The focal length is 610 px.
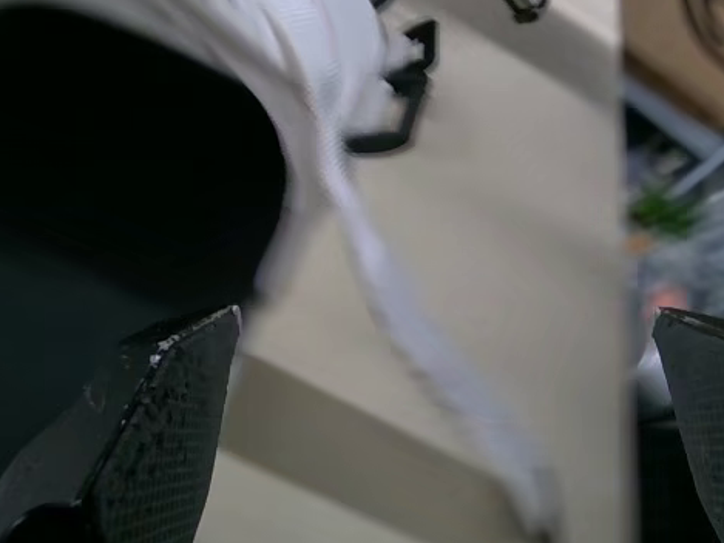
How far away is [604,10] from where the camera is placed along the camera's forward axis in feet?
1.40

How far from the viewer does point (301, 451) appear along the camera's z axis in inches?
6.61

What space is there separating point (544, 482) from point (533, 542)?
0.80 inches

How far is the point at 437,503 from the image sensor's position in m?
0.18

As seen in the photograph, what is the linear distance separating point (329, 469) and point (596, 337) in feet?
0.45

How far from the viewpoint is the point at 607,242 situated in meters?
0.29

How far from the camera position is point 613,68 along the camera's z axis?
15.20 inches

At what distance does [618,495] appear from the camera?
205mm

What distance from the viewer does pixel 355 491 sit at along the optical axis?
169 millimetres

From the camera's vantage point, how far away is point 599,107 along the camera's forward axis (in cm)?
35.4

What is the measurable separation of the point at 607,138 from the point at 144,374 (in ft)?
1.08

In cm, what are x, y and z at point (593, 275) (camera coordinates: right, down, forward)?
(10.5, 0.2, 27.1)

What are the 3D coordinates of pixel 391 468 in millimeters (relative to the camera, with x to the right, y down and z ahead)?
(9, 58, 178)

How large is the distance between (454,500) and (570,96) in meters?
0.25

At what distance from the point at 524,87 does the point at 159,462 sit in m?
0.30

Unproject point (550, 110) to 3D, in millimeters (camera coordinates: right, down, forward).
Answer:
(102, -87, 326)

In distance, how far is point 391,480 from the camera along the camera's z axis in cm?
17.6

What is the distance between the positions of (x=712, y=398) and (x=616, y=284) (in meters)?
0.21
